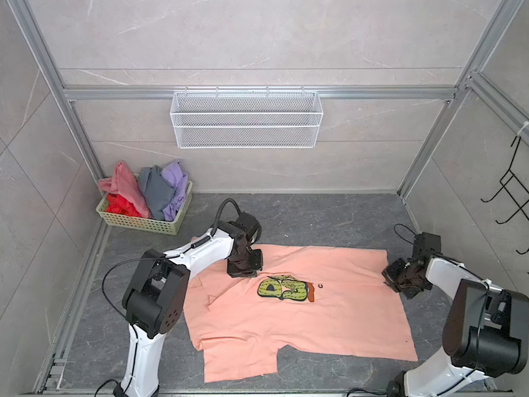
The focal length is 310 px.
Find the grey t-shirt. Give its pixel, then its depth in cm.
(157, 192), 109.0 cm
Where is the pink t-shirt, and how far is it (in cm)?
(124, 184), 107.3 cm
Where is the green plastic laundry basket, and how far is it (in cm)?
(171, 227), 105.2 cm
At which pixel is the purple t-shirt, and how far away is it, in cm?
(173, 174), 108.1 cm
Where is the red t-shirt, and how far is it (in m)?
(115, 204), 1.011 m
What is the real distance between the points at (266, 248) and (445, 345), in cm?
61.4
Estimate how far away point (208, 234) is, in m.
0.65
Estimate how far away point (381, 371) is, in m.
0.82
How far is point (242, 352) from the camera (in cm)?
84.7
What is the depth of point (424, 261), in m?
0.71
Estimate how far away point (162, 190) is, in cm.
105.6
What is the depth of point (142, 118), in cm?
101.5
